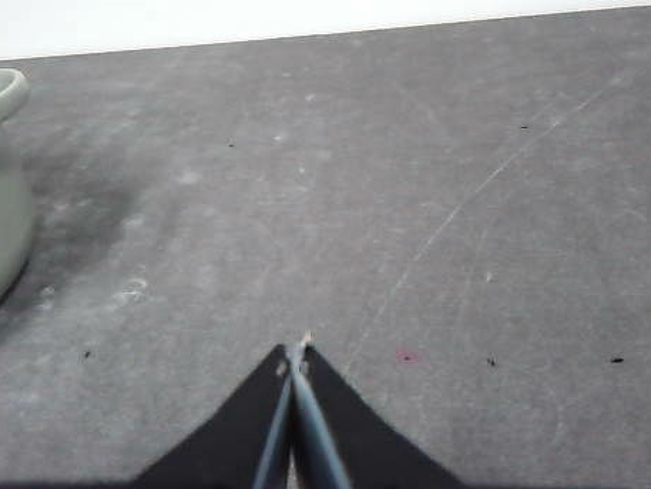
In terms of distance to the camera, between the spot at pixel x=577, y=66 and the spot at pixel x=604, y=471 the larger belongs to the spot at pixel x=577, y=66.
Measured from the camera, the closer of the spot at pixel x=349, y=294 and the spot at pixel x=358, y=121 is the spot at pixel x=349, y=294.
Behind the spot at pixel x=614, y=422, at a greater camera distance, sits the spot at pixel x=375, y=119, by 26.7 cm.
